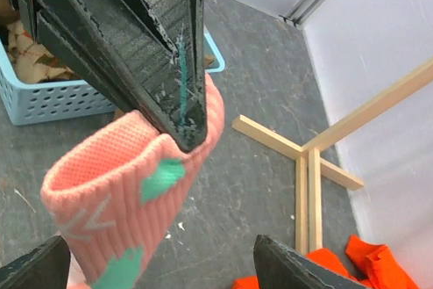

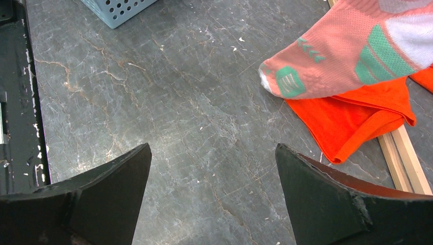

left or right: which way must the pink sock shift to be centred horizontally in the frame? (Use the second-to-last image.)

right

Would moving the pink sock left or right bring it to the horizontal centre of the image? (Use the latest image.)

left

